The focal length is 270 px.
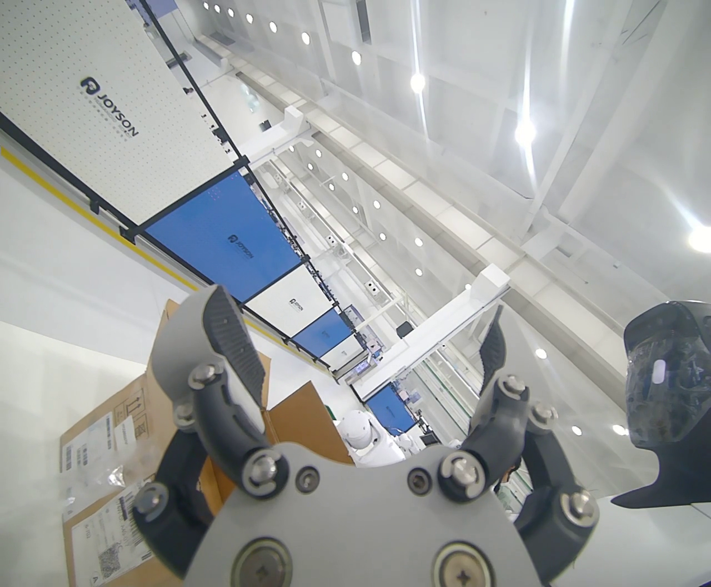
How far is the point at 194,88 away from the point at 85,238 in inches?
48.36

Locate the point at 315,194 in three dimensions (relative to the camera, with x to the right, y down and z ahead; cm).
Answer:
(-154.2, -325.8, 868.7)

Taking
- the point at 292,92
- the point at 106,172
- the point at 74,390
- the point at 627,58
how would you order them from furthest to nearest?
the point at 292,92 > the point at 627,58 > the point at 106,172 > the point at 74,390

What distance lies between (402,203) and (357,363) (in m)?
4.071

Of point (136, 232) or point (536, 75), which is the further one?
point (536, 75)

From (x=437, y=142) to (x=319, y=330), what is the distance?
179.77 inches

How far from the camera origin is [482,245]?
5465mm

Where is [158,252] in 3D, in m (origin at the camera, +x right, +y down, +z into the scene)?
(-1.851, -0.375, 2.320)

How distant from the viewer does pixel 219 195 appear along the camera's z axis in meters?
2.226

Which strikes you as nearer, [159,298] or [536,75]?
[159,298]

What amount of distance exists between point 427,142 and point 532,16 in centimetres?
268.1

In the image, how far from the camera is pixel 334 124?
291.11 inches

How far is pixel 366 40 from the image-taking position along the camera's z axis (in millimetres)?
5275

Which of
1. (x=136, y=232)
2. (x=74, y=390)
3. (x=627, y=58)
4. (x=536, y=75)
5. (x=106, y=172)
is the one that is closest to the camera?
(x=74, y=390)

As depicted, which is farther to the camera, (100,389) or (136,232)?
(136,232)

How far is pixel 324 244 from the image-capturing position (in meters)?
8.038

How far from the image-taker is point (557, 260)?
16.088 feet

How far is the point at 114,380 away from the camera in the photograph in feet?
1.561

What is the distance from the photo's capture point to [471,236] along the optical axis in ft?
18.333

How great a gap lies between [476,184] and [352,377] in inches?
190.08

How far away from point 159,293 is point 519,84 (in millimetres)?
5322

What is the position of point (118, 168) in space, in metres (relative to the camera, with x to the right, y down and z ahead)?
(-1.692, -0.867, 1.725)

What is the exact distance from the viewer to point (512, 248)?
5.336 metres
